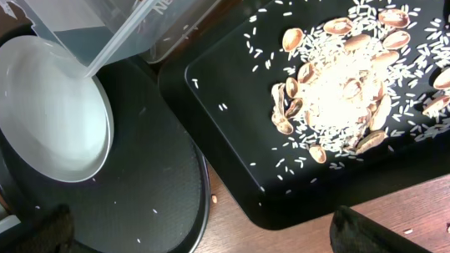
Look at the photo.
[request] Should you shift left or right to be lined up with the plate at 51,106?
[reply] Left
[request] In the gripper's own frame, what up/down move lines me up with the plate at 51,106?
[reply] Down 5.8 centimetres
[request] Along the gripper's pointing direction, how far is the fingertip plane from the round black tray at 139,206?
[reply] Roughly 20.6 centimetres
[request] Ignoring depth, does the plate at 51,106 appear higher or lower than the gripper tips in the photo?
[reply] Higher
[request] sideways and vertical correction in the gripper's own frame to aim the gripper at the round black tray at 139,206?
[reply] Left 8.3 centimetres, down 18.3 centimetres
